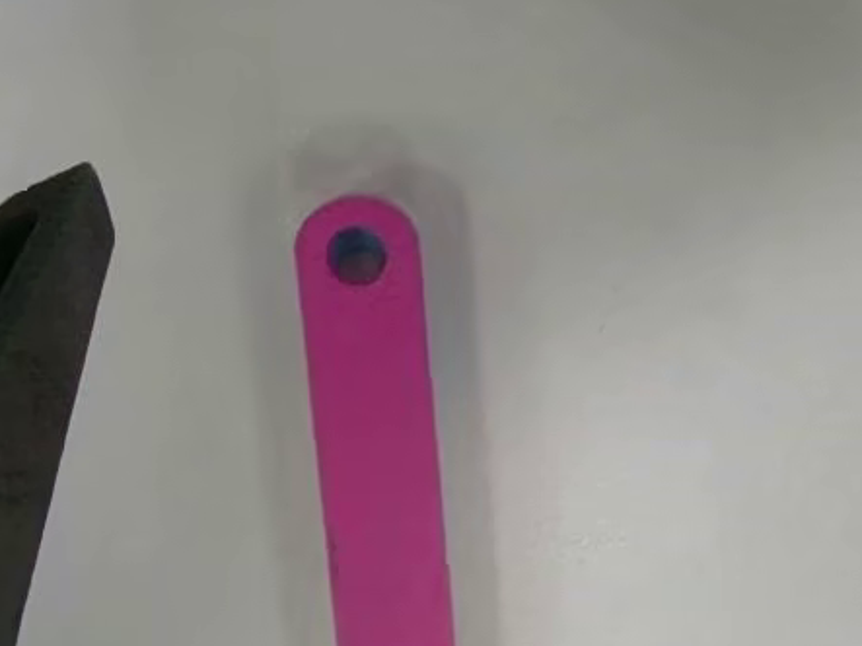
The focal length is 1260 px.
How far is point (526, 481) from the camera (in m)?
0.218
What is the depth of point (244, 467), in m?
0.216
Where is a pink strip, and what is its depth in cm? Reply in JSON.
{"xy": [357, 251], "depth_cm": 20.5}
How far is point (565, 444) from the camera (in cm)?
21.7
